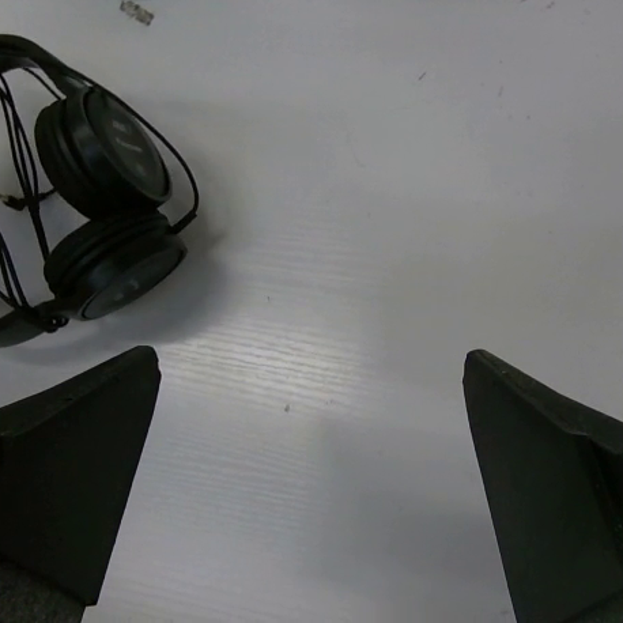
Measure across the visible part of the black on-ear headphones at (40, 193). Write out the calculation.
Actual size ≈ 14.6 cm
Edges: (40, 48), (40, 333)
Size in pixels = 333 - 48 = 285 px
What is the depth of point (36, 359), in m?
0.317
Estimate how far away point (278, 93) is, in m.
0.332
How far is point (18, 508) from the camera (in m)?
0.084
